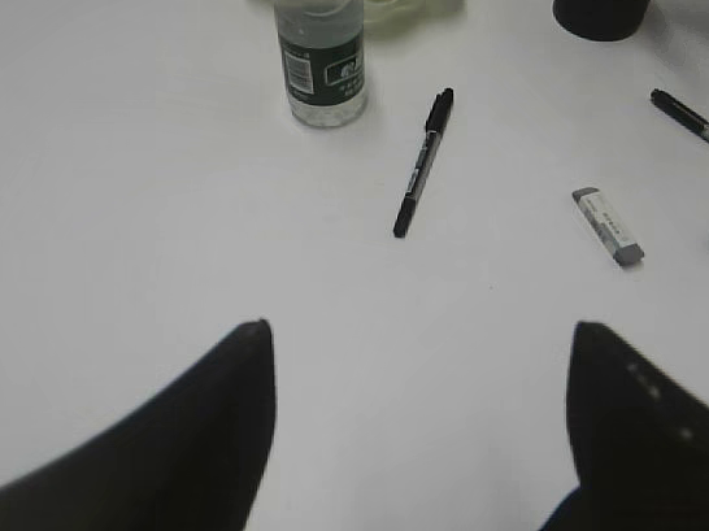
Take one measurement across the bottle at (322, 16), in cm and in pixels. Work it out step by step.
Physical size ≈ 5.6 cm
Edges: (277, 18), (363, 15)
Size in the image = sqrt((363 - 277)^2 + (18 - 15)^2) = 86 px
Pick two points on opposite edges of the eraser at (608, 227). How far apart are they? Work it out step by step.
Physical size ≈ 6.3 cm
Edges: (581, 188), (634, 265)
Size in the image = sqrt((634 - 581)^2 + (265 - 188)^2) = 93 px
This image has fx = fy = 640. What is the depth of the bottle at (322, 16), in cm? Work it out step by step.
Depth = focal length * physical size / size in the image = 640 * 5.6 / 86 = 41.7 cm
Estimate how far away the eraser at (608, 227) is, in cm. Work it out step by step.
Depth = focal length * physical size / size in the image = 640 * 6.3 / 93 = 43.4 cm
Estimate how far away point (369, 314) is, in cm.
38.5
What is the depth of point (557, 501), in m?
0.325
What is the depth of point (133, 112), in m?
0.484
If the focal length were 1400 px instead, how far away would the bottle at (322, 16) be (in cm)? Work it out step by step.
Depth = focal length * physical size / size in the image = 1400 * 5.6 / 86 = 91.2 cm
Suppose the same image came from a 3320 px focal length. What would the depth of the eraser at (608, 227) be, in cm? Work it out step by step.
Depth = focal length * physical size / size in the image = 3320 * 6.3 / 93 = 224.9 cm
